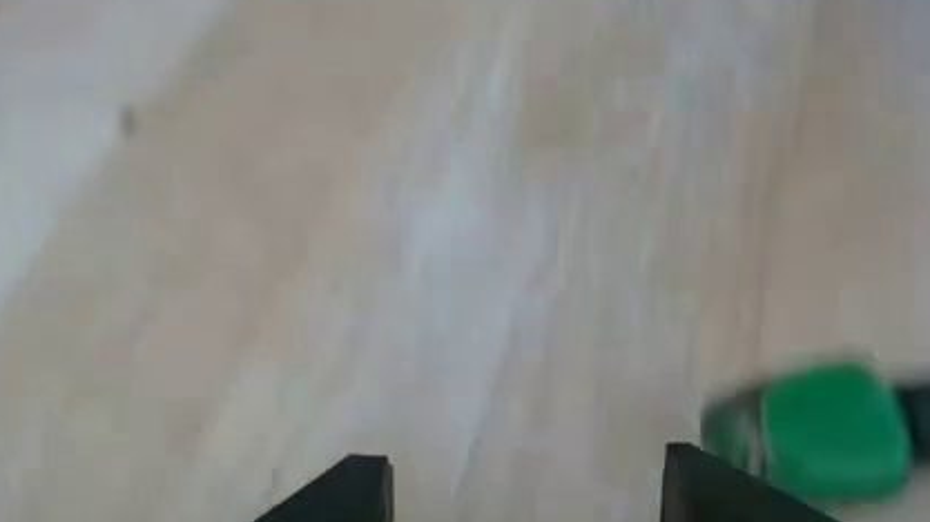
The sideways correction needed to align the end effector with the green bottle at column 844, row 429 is 56mm to the right.
